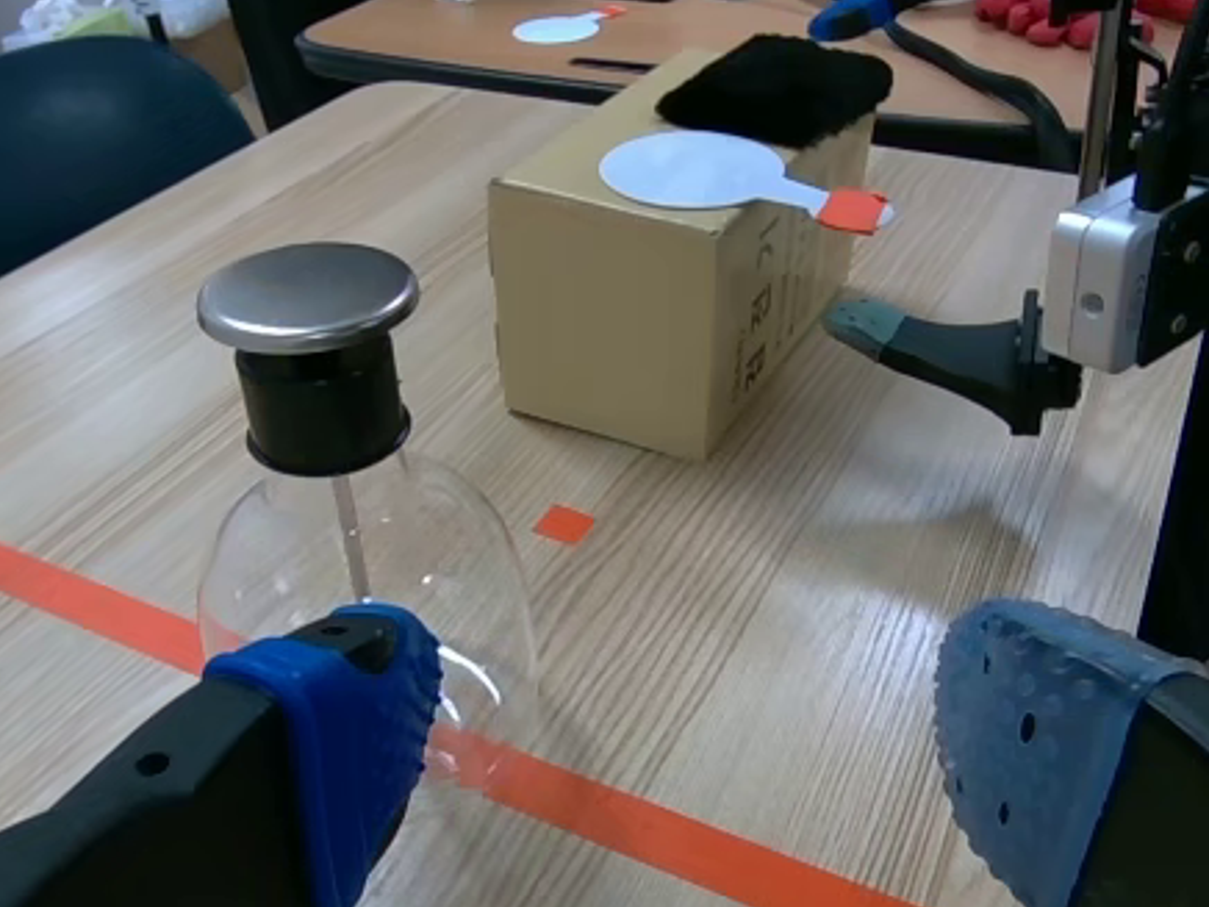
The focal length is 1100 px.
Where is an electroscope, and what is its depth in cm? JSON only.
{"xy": [320, 450], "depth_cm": 25.5}
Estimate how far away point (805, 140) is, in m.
0.44
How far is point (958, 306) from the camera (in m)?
0.54
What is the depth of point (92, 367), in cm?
52.3
